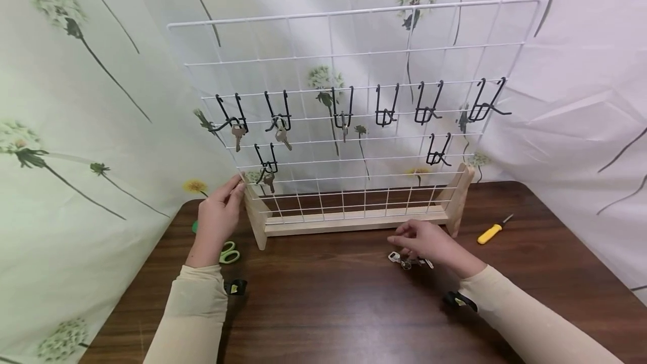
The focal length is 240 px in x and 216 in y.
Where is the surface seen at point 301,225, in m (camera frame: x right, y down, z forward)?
(-0.081, 0.115, 0.583)

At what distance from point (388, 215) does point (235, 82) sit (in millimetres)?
457

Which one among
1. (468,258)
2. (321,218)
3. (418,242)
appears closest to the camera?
(468,258)

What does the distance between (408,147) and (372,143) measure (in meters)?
0.085

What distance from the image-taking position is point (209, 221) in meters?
0.406

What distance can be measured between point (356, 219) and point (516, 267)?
1.121 feet

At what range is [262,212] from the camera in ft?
1.852

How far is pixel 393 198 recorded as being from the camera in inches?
25.92

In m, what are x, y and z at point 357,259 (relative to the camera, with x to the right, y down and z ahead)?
(0.048, 0.187, 0.531)

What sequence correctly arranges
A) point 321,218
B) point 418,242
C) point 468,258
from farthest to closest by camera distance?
point 321,218
point 418,242
point 468,258

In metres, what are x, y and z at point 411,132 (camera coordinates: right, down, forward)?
(0.168, -0.121, 0.534)

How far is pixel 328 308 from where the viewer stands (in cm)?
45.4

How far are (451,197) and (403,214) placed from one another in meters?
0.118

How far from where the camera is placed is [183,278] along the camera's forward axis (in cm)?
36.8

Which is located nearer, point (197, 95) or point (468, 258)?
point (468, 258)

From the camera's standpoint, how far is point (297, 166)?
63.6 centimetres

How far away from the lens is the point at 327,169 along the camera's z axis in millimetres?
649

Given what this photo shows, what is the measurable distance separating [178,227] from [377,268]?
0.532 metres

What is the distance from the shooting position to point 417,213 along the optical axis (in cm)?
58.8

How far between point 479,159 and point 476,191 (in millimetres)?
105

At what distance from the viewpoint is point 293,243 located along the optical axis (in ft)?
1.888

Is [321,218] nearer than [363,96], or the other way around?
[363,96]
